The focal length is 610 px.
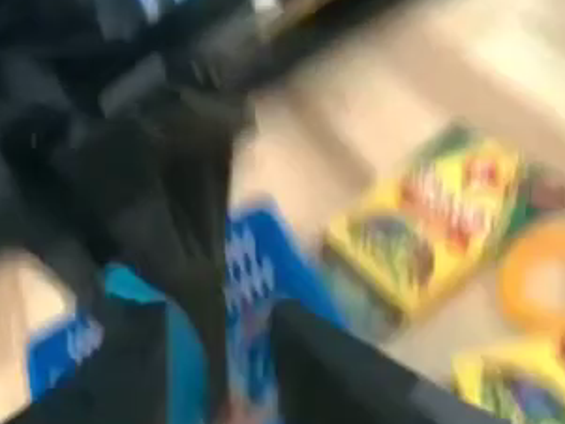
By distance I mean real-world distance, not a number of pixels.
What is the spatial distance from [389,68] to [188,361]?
31.8 cm

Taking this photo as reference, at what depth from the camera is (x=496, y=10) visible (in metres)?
0.426

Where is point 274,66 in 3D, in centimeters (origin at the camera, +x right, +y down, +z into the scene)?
(-0.7, -10.7, 45.6)

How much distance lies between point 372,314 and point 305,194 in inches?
3.80

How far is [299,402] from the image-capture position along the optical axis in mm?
91

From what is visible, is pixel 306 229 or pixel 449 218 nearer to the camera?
pixel 449 218

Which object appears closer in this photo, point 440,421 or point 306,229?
point 440,421

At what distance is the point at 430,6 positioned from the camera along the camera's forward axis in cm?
45.3

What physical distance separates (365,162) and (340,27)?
5.02 inches

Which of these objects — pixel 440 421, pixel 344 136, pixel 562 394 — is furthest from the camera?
pixel 344 136

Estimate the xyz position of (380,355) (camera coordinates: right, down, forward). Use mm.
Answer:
(13, 19, 86)

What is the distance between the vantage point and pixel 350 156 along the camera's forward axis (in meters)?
0.394

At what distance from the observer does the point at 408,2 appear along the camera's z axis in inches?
18.26

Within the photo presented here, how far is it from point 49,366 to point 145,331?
0.256 m

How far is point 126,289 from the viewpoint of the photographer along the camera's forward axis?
0.159 metres

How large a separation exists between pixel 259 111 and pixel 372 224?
0.496 ft

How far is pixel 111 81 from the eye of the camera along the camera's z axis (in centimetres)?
15.9

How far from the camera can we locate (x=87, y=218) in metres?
0.160

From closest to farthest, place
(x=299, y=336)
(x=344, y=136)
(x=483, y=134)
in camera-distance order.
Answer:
(x=299, y=336) → (x=483, y=134) → (x=344, y=136)

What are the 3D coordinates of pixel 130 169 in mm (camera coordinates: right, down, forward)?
(-39, -11, 151)

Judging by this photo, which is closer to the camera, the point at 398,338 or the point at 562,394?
the point at 562,394

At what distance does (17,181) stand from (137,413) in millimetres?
110

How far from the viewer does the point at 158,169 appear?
0.151 m
